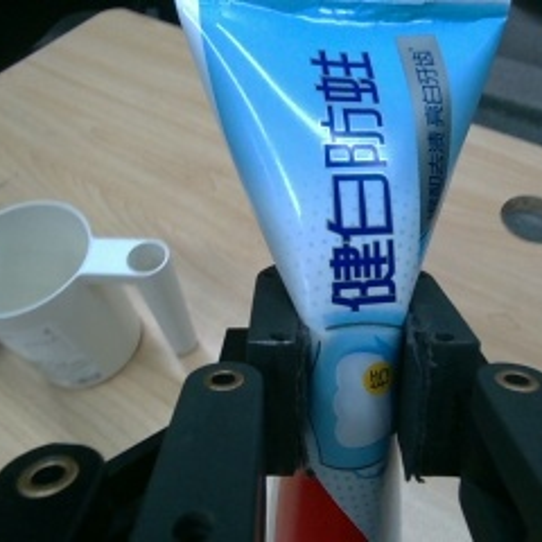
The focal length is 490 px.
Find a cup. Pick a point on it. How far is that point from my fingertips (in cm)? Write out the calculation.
Where the fingertips would meet: at (336, 299), depth ≈ 11.2 cm
Cup: at (37, 276), depth ≈ 29.5 cm
Forward = object depth − fingertip depth = 29.5 − 11.2 = 18.3 cm
Right of the fingertips ≈ -16.6 cm
Down from the fingertips ≈ -0.3 cm
Distance = √(forward² + right² + down²) = √(18.3² + (-16.6)² + (-0.3)²) = 24.7 cm
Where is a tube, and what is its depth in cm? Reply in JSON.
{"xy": [342, 82], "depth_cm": 7.9}
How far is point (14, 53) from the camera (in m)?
1.445
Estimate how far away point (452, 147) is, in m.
0.083
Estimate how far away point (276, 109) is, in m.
0.078
